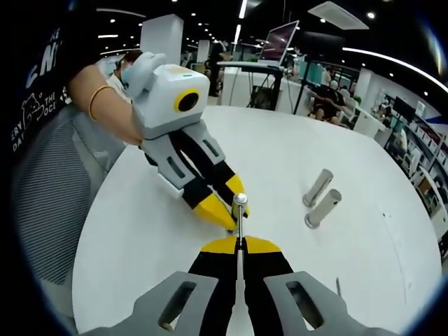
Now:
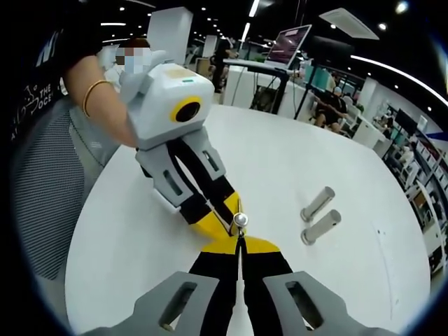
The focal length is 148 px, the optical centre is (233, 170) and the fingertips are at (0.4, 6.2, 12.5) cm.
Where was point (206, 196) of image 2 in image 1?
[208, 180]
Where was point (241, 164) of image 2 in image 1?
[241, 160]
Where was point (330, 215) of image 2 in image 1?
[330, 194]
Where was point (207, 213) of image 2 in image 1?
[209, 195]
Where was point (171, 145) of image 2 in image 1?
[173, 135]
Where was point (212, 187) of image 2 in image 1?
[213, 171]
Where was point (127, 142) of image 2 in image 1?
[132, 138]
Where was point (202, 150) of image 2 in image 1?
[202, 139]
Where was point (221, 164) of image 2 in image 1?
[221, 151]
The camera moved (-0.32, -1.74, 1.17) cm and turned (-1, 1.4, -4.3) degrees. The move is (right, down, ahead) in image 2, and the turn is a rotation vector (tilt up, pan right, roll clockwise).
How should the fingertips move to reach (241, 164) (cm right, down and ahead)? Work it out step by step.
In image 1: (241, 160)
Lens distortion: small
With the camera's turn undone = (241, 160) rotated by (1, -1.4, 4.3) degrees = (238, 158)
Parallax in y = 158 - 164 = -6 px, too small to triangulate
Estimated depth ≈ 27.2 cm
Right of the camera = (x - centre x) × depth / focal length = (241 - 233) × 27.2 / 148 = 1.5 cm
Down from the camera = (y - centre y) × depth / focal length = (164 - 170) × 27.2 / 148 = -1.1 cm
Offset = (right, down, depth) - fingertips = (1.5, -1.1, 27.2) - (0.4, 6.2, 12.5) = (1.1, -7.3, 14.7) cm
Between the fingers? no
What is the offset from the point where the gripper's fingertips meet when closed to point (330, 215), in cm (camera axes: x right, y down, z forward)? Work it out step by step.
In image 1: (330, 194)
Lens distortion: too large to triangulate
Estimated depth ≈ 14.2 cm
Right of the camera ≈ 11.5 cm
Down from the camera ≈ 5.3 cm
Offset = (right, down, depth) - fingertips = (11.5, 5.3, 14.2) - (0.4, 6.2, 12.5) = (11.1, -0.9, 1.7) cm
Between the fingers? no
